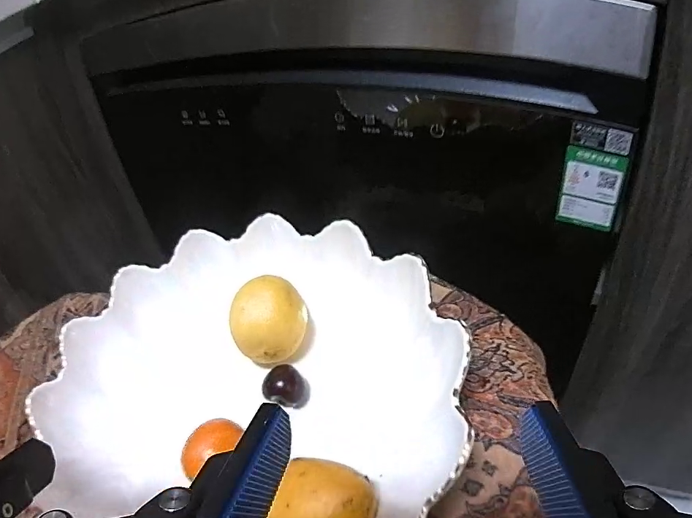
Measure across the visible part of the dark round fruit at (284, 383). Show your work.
True span ≈ 2.9 cm
Endpoints: (265, 377), (307, 392)
Span in the image = sqrt((307 - 265)^2 + (392 - 377)^2) = 45 px
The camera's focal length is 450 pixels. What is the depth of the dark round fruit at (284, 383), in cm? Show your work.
Depth = focal length * true span / span in the image = 450 * 2.9 / 45 = 29.0 cm
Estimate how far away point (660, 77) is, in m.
0.228
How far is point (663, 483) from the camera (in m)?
0.567
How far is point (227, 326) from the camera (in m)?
0.320
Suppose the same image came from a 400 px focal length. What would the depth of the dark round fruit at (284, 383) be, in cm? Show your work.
Depth = focal length * true span / span in the image = 400 * 2.9 / 45 = 25.8 cm
